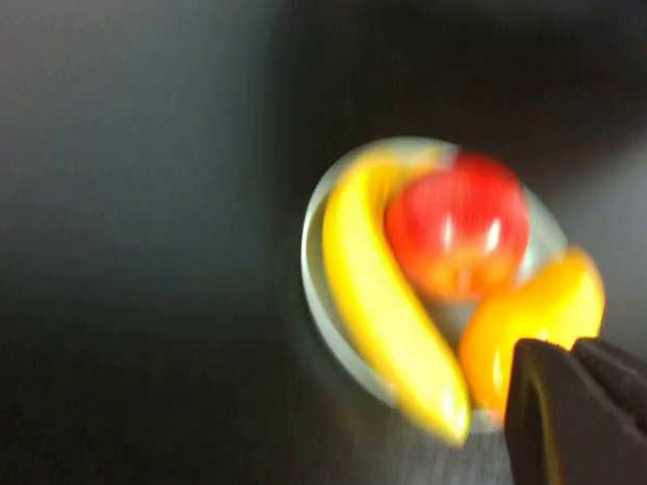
The z-distance from the camera to point 597,43 is 55.3 cm.
Between point 306,133 and point 352,361, the one more in the foreground is point 352,361.
By my estimate, point 226,349 is 32.3 cm from the camera.
